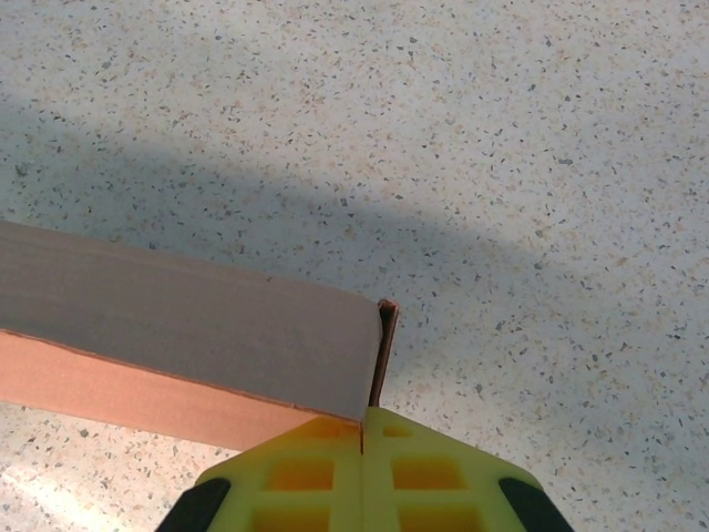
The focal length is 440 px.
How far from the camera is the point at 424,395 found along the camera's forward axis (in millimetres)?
201

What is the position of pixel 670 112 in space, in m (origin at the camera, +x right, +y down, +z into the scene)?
(0.175, -0.088, 0.239)

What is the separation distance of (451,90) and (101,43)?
0.197m

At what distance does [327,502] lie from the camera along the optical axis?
5.9 cm

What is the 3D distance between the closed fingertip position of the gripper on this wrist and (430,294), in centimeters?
12.7

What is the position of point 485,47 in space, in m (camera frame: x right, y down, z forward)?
(0.074, -0.127, 0.245)

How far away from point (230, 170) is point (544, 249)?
166mm

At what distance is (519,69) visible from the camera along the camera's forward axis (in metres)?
0.242

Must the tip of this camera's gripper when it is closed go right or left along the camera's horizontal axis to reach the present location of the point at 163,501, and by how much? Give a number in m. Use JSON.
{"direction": "left", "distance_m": 0.086}

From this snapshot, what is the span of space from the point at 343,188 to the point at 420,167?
1.65 inches

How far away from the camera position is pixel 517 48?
24.6 centimetres

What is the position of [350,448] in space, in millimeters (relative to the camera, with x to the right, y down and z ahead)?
(-1, 30, 73)

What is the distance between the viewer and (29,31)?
0.241 meters

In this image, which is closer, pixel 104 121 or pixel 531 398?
pixel 531 398

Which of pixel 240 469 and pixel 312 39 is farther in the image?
pixel 312 39

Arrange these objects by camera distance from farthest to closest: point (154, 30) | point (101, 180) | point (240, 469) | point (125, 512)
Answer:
point (154, 30), point (101, 180), point (125, 512), point (240, 469)

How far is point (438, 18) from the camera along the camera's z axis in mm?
249

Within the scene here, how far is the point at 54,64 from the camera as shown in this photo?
23.7 cm

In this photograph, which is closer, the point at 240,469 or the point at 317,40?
the point at 240,469

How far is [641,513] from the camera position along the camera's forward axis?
192 mm

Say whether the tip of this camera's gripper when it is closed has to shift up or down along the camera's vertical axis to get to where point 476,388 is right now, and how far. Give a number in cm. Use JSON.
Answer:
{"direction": "down", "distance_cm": 2.1}

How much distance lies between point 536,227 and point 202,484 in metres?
0.203

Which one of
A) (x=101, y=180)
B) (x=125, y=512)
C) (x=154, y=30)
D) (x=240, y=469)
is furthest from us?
(x=154, y=30)

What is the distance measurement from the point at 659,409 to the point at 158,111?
293 millimetres

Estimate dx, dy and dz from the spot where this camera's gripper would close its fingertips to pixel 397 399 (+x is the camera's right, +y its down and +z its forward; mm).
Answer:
(18, 25, 108)

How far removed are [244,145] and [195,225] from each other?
0.049 metres

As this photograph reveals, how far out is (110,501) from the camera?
18.8cm
